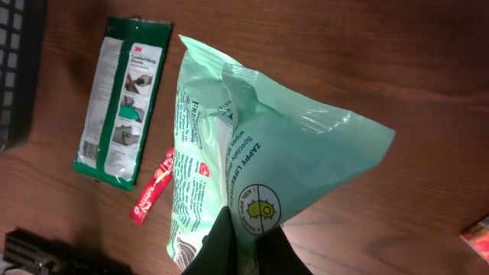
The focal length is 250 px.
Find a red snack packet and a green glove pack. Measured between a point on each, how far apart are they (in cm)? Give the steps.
Red snack packet: at (158, 182), depth: about 42.3 cm
Green glove pack: at (133, 49), depth: about 43.2 cm
Difference in the image plane: about 23.6 cm
Depth difference = 43.2 - 42.3 = 0.9 cm
Total distance = sqrt(difference in the image plane^2 + depth difference^2) = sqrt(23.6^2 + 0.9^2) = 23.6 cm
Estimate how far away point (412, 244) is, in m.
0.33
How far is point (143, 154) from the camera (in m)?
0.44
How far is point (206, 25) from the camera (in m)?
0.41
